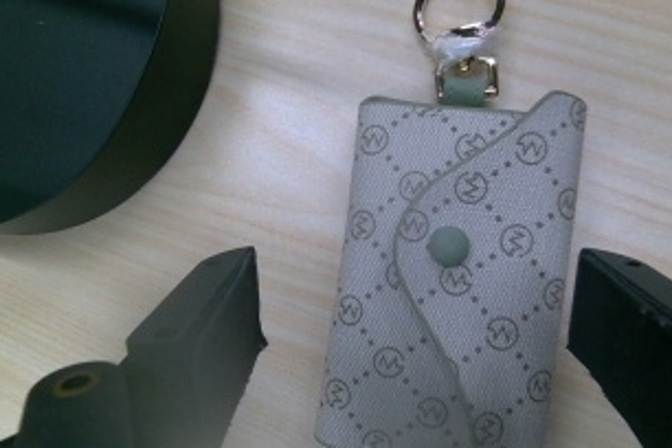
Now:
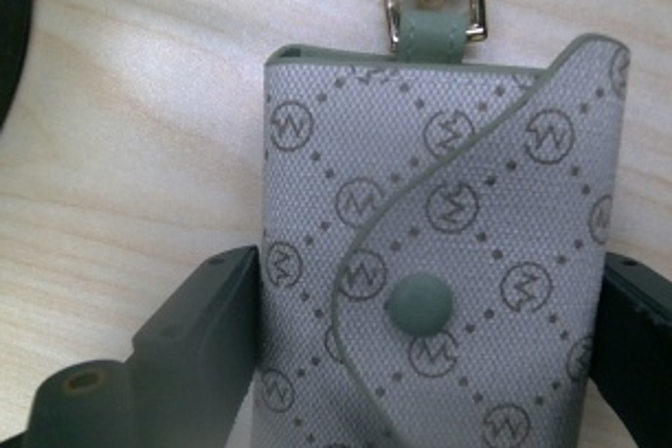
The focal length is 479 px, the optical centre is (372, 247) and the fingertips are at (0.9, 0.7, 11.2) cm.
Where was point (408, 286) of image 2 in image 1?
[441, 234]
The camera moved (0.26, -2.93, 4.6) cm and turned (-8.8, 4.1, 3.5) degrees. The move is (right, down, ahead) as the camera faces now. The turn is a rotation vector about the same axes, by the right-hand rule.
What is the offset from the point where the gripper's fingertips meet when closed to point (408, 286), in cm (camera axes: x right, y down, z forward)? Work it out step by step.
Same point in image 1: (441, 234)
Lens distortion: small
Without the rotation = (441, 234) rotated by (8.8, -4.1, -3.5) degrees = (404, 157)
Shift in y = 157 - 286 = -129 px
Pixels from centre = 157 - 247 = -90 px
Depth = (focal length * move down - pixels from centre * move ahead) / shift = (479 * (-2.93) - (-90) * 4.6) / (-129) = (-1403.47 - (-414)) / (-129) = -989.47 / (-129) = 7.7 cm
Right of the camera = (x - centre x) * depth / focal length = (408 - 372) * 7.7 / 479 = 0.6 cm
Down from the camera = (y - centre y) * depth / focal length = (286 - 247) * 7.7 / 479 = 0.6 cm
From the fingertips = (right, down, depth) - fingertips = (0.6, 0.6, 7.7) - (0.9, 0.7, 11.2) = (-0.3, -0.1, -3.5) cm
Would closing now pinch that exact spot? maybe
